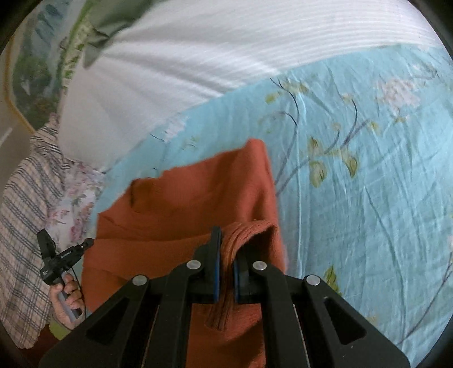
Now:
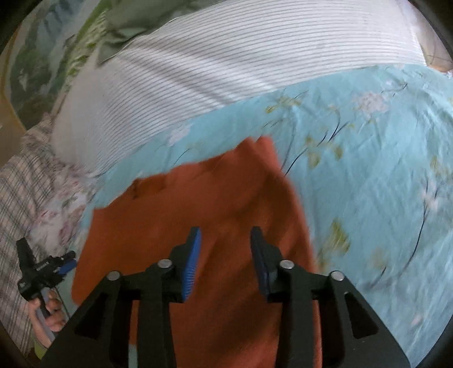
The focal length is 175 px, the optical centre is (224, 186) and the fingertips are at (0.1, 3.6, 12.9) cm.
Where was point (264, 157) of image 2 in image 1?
[254, 167]
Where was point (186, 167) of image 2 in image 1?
[176, 170]
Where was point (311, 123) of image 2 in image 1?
[319, 117]
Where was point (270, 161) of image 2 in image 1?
[261, 172]
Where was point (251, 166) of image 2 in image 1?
[240, 177]
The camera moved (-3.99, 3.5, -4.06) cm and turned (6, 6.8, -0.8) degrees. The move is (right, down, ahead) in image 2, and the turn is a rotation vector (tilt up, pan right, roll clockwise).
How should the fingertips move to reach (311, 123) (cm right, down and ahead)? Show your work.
Same point in image 1: (319, 117)
Lens distortion: noticeable, but triangulation still works here
With the camera's turn undone = (319, 117) rotated by (-6, -6.8, 0.8) degrees = (292, 142)
Disparity in x = 292 − 311 = -19 px
Pixels from centre = 292 − 224 = 68 px
Depth = (focal length × move right − pixels from centre × move ahead) ÷ disparity = (175 × (-3.99) − 68 × (-4.06)) ÷ (-19) = (-698.25 − (-276.08)) ÷ (-19) = -422.17 ÷ (-19) = 22.2 cm
Right of the camera ≈ 12.7 cm
Down from the camera ≈ -9.3 cm
Offset = (right, down, depth) − fingertips = (12.7, -9.3, 22.2) − (0.1, 3.6, 12.9) = (12.6, -12.9, 9.3) cm
Between the fingers? no
